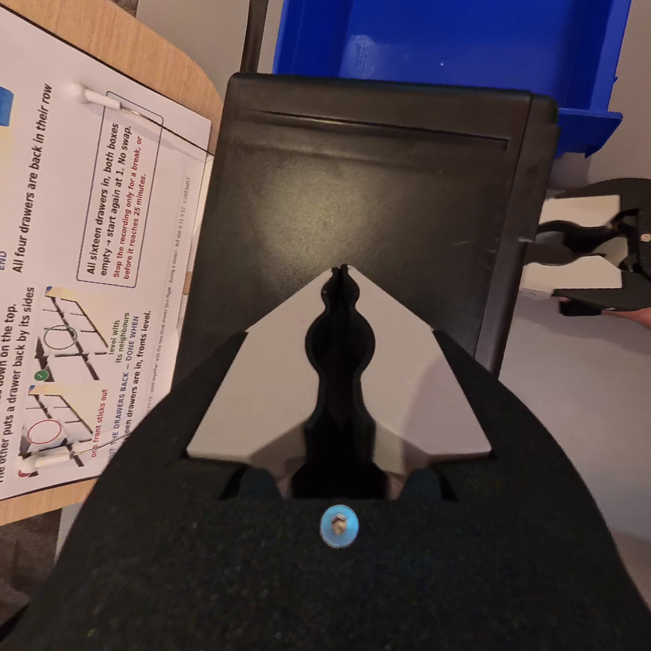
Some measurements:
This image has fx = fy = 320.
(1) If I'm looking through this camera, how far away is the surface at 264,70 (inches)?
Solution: 14.6 in.
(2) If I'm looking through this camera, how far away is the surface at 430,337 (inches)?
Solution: 3.7 in.
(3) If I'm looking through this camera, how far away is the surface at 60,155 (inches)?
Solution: 7.8 in.
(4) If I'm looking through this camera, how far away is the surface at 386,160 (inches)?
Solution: 5.7 in.
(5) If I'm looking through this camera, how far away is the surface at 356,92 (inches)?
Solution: 5.7 in.
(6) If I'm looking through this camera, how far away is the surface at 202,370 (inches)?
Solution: 3.4 in.
